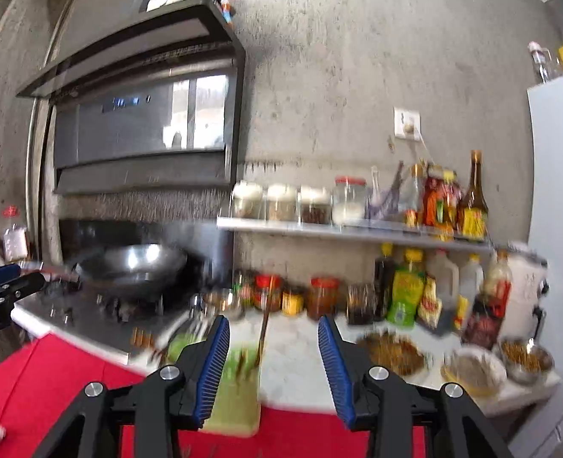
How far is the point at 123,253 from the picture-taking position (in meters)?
0.810

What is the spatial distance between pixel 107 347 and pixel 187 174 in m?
0.563

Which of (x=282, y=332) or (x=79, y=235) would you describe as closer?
(x=282, y=332)

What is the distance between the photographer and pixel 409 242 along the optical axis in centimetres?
62.8

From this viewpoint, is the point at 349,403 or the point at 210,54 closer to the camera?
the point at 349,403

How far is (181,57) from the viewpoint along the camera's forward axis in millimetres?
651

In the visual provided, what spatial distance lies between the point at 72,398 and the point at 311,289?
2.254 feet

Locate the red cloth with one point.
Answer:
(56, 375)

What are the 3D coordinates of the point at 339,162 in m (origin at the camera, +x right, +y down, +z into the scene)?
(0.172, -0.199, 0.756)

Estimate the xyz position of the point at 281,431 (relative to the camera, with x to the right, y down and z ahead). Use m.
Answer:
(0.004, 0.333, 0.341)

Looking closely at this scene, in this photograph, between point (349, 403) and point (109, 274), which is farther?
point (109, 274)

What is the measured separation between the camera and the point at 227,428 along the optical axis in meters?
0.332

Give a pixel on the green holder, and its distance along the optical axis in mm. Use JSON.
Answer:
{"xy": [235, 396], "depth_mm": 319}

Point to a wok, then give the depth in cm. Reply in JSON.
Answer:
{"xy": [133, 268], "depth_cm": 79.9}

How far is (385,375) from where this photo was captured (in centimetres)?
6.9

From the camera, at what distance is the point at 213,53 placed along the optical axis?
0.643 m

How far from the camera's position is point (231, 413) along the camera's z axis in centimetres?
32.7

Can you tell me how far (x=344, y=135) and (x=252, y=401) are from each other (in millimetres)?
714

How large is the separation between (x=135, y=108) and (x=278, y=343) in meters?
0.892

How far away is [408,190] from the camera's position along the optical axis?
0.658m
